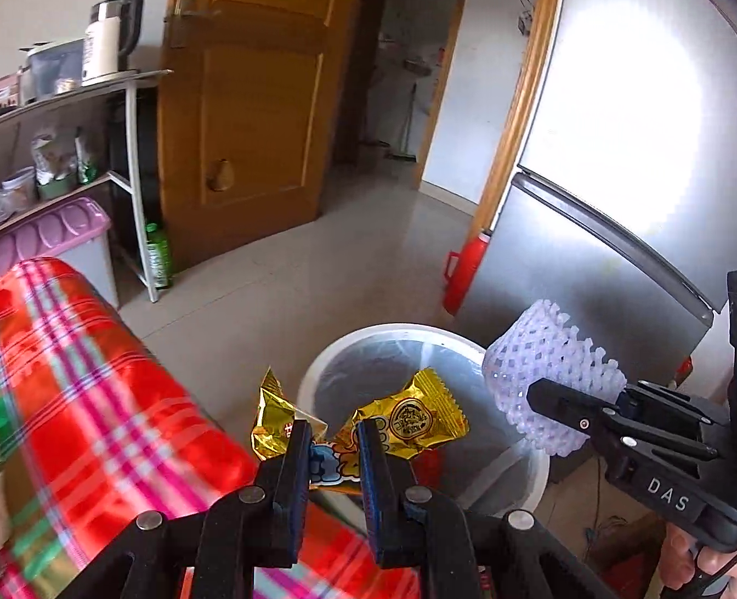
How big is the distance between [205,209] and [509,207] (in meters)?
0.98

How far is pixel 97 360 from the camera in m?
0.19

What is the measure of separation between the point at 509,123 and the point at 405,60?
2.64 metres

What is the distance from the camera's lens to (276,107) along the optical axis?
108.4 centimetres

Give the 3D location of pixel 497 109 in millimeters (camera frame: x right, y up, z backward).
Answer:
(888, 1302, -1913)

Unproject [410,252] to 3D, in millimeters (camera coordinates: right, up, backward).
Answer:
(202, 229, -1603)

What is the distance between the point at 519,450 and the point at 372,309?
898 mm

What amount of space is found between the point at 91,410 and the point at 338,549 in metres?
0.18

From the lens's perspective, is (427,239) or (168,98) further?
(427,239)

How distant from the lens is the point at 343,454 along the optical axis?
0.338 feet

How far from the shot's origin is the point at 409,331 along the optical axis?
0.37 m

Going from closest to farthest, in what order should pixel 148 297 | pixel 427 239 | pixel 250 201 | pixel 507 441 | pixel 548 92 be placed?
pixel 507 441 → pixel 548 92 → pixel 148 297 → pixel 250 201 → pixel 427 239

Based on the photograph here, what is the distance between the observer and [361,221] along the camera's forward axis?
5.775ft

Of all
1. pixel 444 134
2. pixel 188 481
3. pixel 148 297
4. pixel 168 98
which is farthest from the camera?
pixel 444 134

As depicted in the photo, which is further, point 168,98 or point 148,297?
point 148,297

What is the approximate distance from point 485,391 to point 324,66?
135.1 centimetres

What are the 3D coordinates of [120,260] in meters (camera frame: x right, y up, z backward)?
(-0.968, 0.189, -1.070)

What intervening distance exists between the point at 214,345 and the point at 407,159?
10.315 feet

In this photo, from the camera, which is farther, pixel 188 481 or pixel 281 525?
pixel 188 481

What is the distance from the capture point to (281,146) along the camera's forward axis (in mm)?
1214

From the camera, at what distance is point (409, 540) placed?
0.192ft

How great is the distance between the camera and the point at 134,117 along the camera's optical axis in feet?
2.01

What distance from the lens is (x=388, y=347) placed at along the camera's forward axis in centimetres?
36.4
